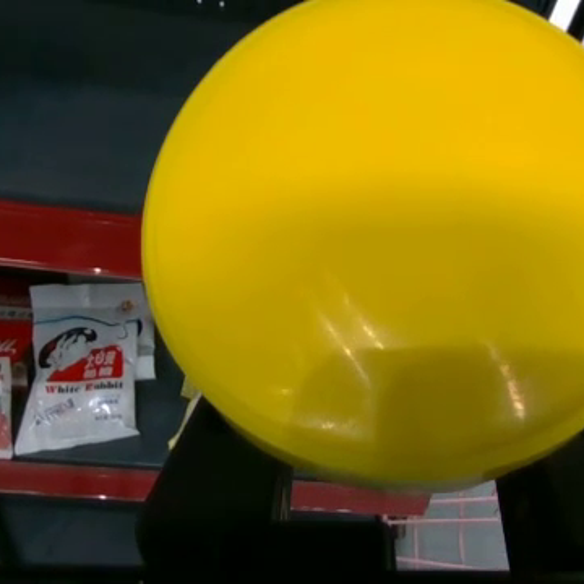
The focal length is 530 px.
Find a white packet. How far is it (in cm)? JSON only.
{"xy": [80, 412], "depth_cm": 64.9}
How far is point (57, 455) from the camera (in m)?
0.636
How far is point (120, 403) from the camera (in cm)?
66.4
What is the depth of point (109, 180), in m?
0.339
